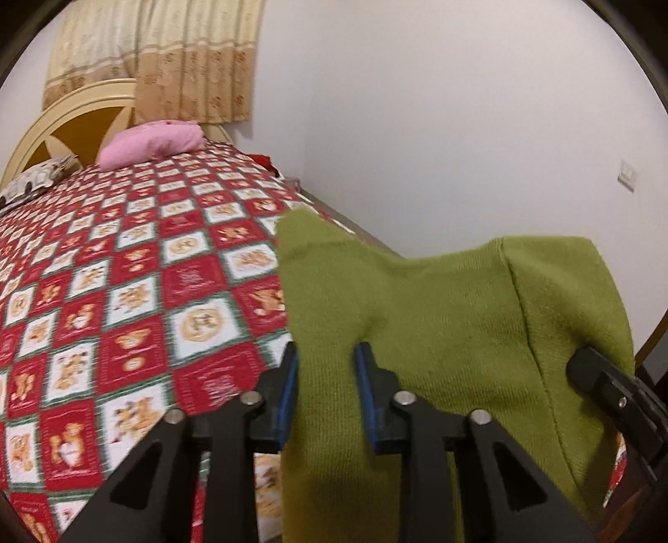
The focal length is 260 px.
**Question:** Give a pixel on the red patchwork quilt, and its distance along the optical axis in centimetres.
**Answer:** column 125, row 292, 27.7 centimetres

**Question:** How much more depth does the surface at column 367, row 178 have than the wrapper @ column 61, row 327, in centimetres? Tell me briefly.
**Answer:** I don't see the wrapper anywhere in the frame.

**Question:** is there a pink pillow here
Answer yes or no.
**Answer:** yes

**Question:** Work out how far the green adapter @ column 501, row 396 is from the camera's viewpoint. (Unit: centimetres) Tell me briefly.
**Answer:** No green adapter in view, so I can't say.

